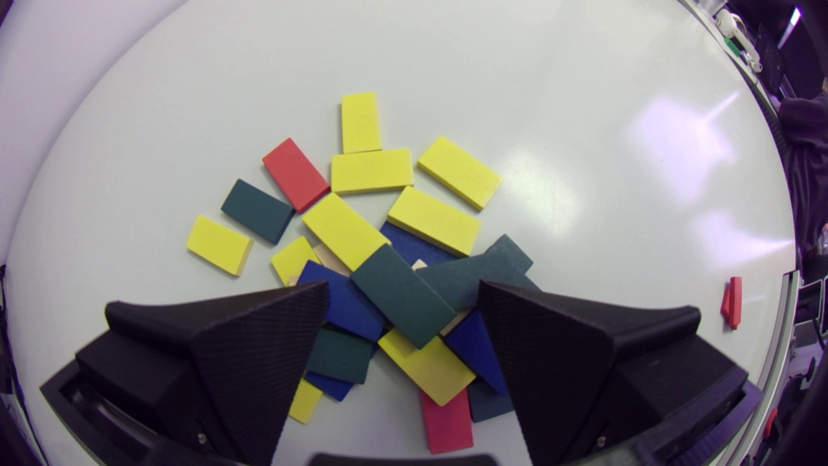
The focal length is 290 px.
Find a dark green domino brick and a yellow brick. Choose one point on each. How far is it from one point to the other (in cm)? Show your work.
Dark green domino brick: at (406, 299), depth: about 11.3 cm
Yellow brick: at (217, 243), depth: about 13.7 cm
Gap in the image plane: about 10.4 cm
Depth gap = 13.7 - 11.3 = 2.4 cm
Straight-line distance = sqrt(gap in the image plane^2 + depth gap^2) = sqrt(10.4^2 + 2.4^2) = 10.7 cm
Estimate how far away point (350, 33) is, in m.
0.192
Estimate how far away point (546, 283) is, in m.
0.134
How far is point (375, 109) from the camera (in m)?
0.161
